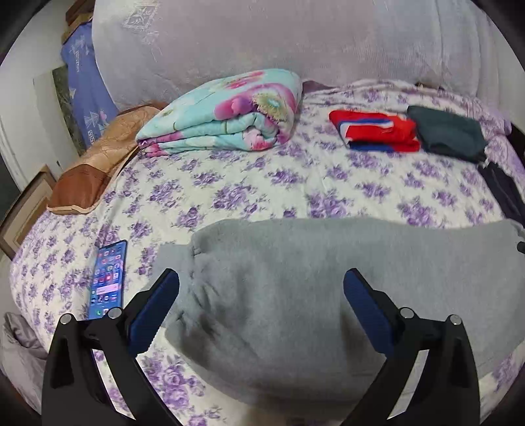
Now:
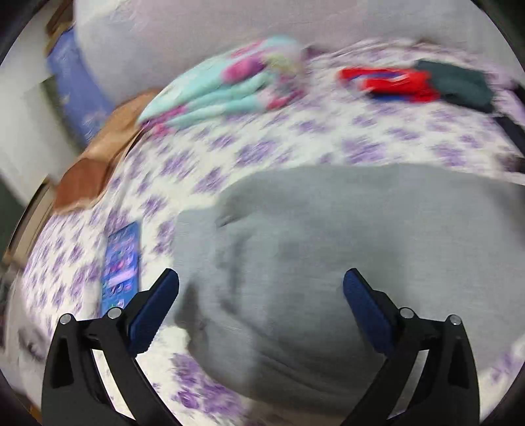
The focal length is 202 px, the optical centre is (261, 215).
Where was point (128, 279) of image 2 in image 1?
[114, 291]
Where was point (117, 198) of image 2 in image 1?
[110, 213]
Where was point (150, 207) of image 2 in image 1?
[137, 230]
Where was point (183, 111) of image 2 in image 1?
[177, 137]
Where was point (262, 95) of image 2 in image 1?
[249, 136]
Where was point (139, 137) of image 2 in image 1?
[136, 153]
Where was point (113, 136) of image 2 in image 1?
[112, 145]
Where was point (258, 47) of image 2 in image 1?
[255, 81]
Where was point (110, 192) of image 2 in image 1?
[103, 204]
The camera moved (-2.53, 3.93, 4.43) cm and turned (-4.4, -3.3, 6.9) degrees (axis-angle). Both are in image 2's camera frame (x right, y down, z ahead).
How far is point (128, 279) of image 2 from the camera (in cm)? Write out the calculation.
Match in image 1: (114, 291)
Lens distortion: too large to triangulate
Depth ~ 20.0 cm
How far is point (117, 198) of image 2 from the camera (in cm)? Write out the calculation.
Match in image 1: (110, 213)
Lens distortion: too large to triangulate
Depth ~ 32.3 cm
